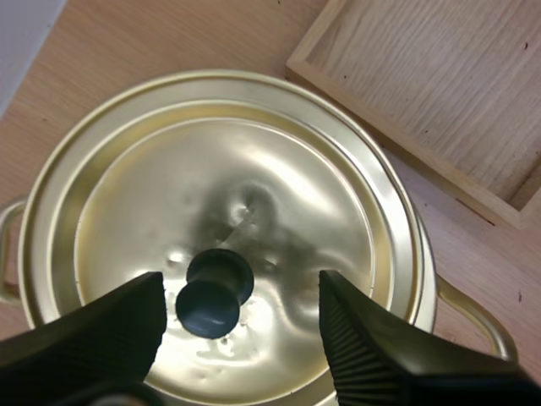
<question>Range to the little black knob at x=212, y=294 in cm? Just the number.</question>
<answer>11.4</answer>
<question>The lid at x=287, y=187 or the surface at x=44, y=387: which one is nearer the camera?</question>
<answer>surface at x=44, y=387</answer>
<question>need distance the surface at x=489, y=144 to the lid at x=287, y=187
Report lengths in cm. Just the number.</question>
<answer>13.4</answer>
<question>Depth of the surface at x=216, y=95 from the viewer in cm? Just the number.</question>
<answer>12.7</answer>
